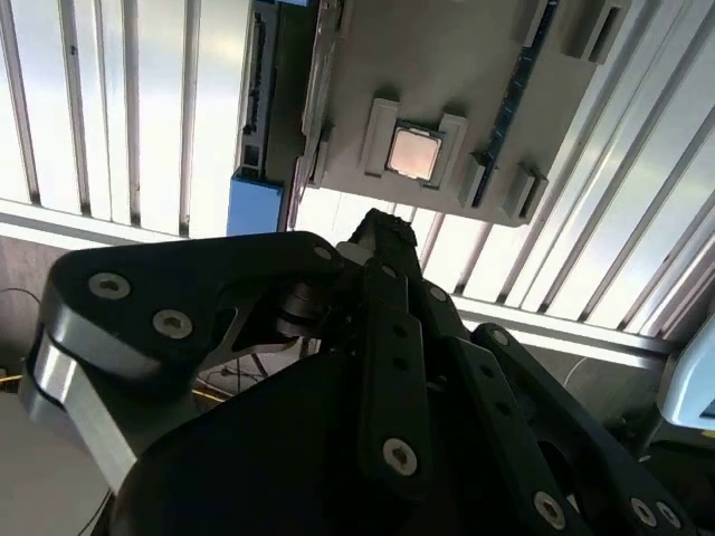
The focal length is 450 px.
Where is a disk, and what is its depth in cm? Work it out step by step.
Position in the image: (255, 206)
Edge pixels: (229, 206), (280, 210)
Apparent size = √((280 − 229)² + (210 − 206)²) = 51 px
Actual size ≈ 2.0 cm
Depth = focal length × actual size ÷ apparent size = 450 × 2.0 ÷ 51 = 17.6 cm
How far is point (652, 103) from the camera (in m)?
0.30
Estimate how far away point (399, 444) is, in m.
0.07
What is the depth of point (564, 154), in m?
0.32
